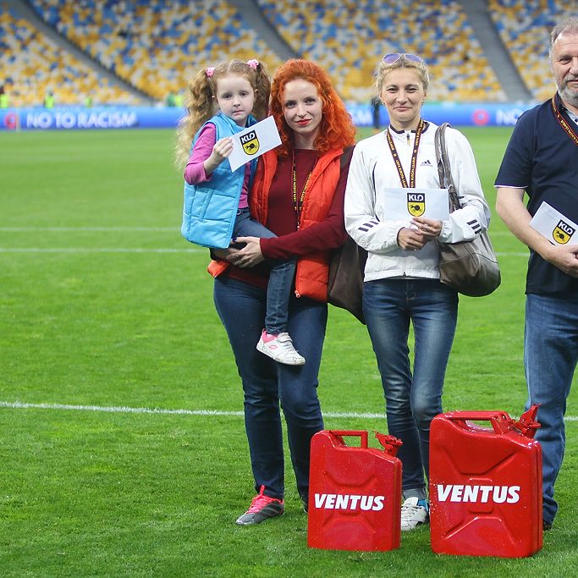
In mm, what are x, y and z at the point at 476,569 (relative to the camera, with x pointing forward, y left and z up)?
(7057, -636, -955)

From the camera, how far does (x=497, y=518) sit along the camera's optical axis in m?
7.22

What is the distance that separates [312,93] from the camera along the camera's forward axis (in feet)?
26.1

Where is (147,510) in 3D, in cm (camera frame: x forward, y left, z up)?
(860, 59, -92)

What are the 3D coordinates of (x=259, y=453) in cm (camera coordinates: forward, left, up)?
(852, 12, -67)

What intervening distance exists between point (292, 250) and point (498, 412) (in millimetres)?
1081

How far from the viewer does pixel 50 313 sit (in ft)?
56.7

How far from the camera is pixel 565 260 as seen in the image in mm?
7378

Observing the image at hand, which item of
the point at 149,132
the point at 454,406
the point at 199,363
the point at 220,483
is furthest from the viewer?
the point at 149,132

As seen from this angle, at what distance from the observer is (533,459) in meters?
7.09

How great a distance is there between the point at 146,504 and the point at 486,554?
196 centimetres

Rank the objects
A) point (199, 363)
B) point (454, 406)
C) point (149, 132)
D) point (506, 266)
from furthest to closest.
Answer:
1. point (149, 132)
2. point (506, 266)
3. point (199, 363)
4. point (454, 406)

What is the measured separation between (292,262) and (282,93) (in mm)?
657

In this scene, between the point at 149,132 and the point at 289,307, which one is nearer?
the point at 289,307

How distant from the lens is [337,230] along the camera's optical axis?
7945mm

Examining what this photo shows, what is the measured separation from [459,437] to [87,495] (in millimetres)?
2301

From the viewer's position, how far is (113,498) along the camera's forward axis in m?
8.90

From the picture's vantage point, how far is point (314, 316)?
8.11 meters

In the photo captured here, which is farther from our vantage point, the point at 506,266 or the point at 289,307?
the point at 506,266

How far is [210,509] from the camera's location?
28.3ft

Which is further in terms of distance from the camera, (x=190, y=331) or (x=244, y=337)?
(x=190, y=331)

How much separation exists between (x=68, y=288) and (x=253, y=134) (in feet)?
38.9

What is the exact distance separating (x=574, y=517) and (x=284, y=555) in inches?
53.3
